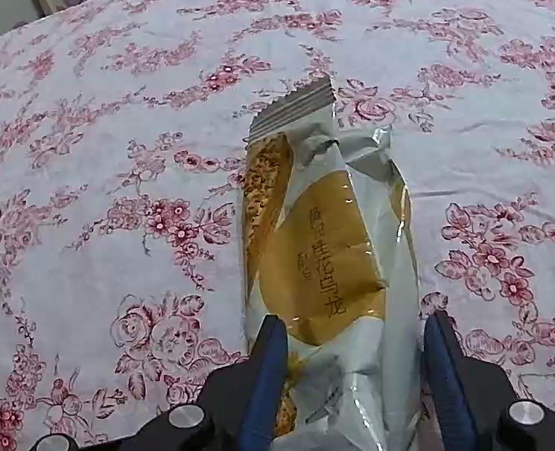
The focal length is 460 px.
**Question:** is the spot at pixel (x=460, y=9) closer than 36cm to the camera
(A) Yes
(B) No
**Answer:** (A)

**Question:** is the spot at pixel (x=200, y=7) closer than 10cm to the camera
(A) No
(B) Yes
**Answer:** (A)

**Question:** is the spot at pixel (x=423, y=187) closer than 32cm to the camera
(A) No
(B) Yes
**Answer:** (B)

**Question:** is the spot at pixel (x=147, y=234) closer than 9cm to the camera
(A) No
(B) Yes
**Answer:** (A)

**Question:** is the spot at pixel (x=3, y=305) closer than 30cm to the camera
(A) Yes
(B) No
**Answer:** (A)

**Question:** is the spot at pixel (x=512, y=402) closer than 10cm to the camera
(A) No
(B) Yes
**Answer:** (B)

